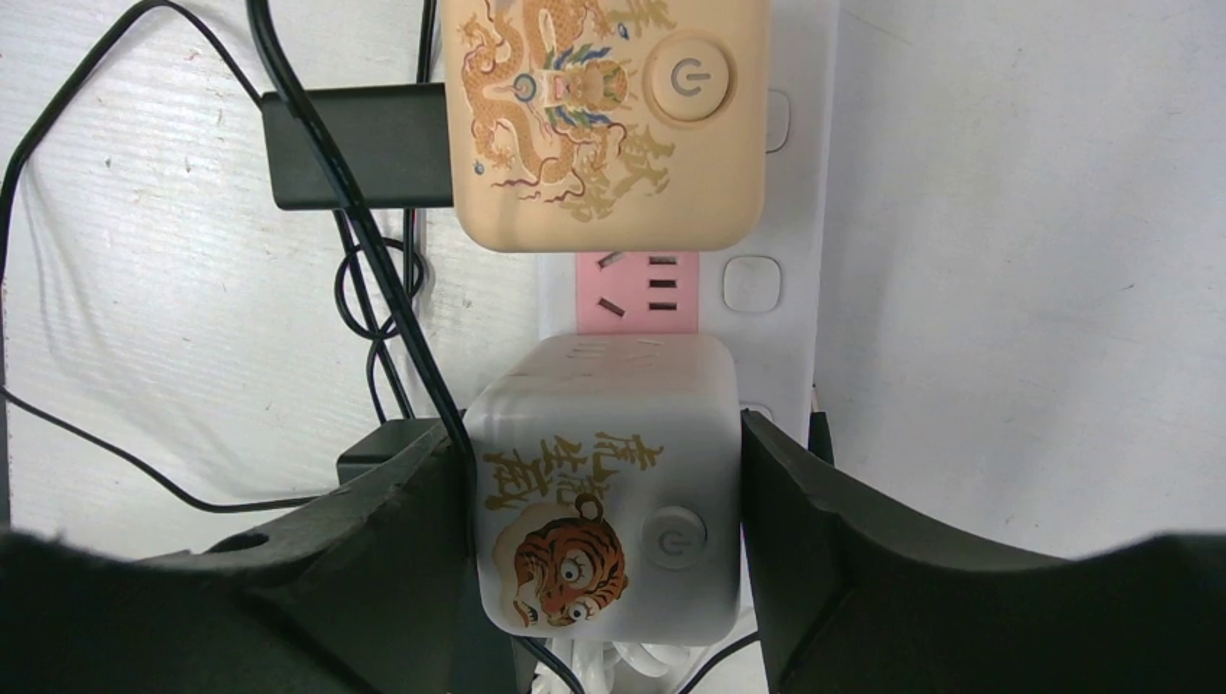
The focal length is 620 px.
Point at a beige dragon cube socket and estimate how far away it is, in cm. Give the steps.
Location: (606, 90)
Edge pixels: (450, 125), (765, 125)
Apparent size = 765 - 450 = 315 px
Real size ≈ 5.3 cm
Depth = focal length × real size / apparent size = 620 × 5.3 / 315 = 10.4 cm
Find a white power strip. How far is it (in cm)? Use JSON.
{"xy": [768, 336], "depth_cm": 16.0}
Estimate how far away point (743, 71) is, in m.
0.099
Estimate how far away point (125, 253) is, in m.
0.218
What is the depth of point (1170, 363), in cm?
18.7
